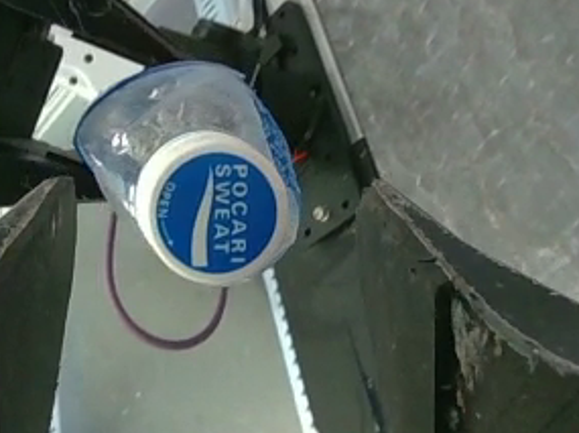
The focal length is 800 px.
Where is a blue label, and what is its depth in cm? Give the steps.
Position in the image: (218, 214)
Opposite edges: (183, 264), (250, 162)
Size in pixels = sqrt((250 - 183)**2 + (264 - 162)**2) = 122 px
Real size ~ 2.4 cm
Distance from the camera = focal length * real size / size in pixels = 800 * 2.4 / 122 = 15.7 cm
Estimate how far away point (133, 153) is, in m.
0.188
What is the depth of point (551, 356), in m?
0.069
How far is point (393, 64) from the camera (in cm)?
55.9
